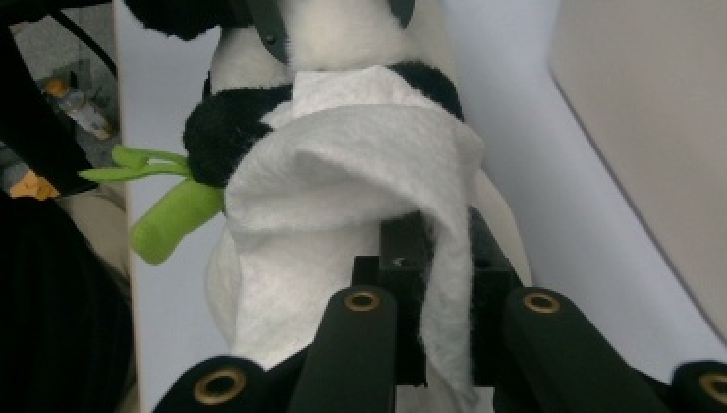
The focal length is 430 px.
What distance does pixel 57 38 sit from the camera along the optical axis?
4.798 ft

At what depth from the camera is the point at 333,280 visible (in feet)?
0.34

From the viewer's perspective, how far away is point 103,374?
0.35 metres

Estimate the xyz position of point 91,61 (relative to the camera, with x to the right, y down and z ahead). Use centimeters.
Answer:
(-86.4, -46.0, 138.3)

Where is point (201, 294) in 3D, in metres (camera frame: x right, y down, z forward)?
(-0.100, 0.054, 0.269)

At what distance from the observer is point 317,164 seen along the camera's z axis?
0.09 metres

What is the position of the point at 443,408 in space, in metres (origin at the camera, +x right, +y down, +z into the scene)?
(0.015, 0.037, 0.078)

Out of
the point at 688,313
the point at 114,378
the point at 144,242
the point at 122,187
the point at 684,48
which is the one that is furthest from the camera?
the point at 122,187

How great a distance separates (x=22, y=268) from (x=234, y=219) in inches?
13.31

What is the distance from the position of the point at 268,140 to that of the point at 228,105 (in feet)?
0.21

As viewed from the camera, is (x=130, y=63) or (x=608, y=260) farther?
(x=130, y=63)

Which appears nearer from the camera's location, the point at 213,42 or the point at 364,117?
the point at 364,117

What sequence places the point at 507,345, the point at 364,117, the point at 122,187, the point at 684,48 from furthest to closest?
the point at 122,187 → the point at 684,48 → the point at 364,117 → the point at 507,345

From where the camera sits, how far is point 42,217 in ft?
1.28

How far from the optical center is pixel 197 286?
27.1 cm

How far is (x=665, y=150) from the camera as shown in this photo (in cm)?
20.2

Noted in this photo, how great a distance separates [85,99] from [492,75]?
1.20 metres

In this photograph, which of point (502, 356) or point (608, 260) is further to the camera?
point (608, 260)

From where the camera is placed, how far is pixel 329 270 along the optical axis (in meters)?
0.10

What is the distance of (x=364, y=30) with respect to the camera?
137 millimetres

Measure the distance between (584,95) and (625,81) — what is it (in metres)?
0.04

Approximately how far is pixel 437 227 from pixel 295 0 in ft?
0.31

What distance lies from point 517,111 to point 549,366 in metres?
0.27
